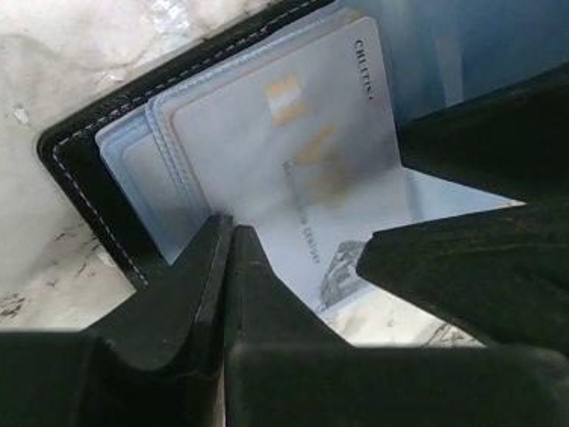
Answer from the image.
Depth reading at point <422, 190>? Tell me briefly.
Roughly 18.2cm from the viewpoint.
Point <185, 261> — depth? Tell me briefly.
Around 11.3cm.
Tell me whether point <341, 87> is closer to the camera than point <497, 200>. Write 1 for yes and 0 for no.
1
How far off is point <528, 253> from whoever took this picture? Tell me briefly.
Close to 11.7cm.
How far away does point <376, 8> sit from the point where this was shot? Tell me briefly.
It's about 14.2cm away.
